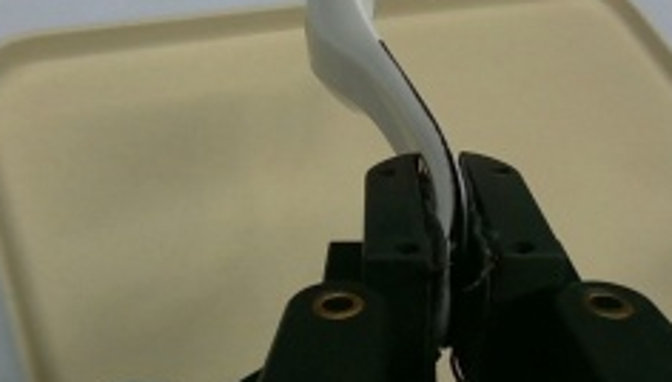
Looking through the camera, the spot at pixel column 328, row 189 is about 26.0 cm away.
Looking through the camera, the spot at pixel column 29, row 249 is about 21.4 cm away.
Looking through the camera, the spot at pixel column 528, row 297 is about 7.7 cm away.
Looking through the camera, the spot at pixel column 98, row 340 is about 20.4 cm away.
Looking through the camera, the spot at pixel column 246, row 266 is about 23.2 cm away.
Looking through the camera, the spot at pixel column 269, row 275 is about 23.3 cm away.
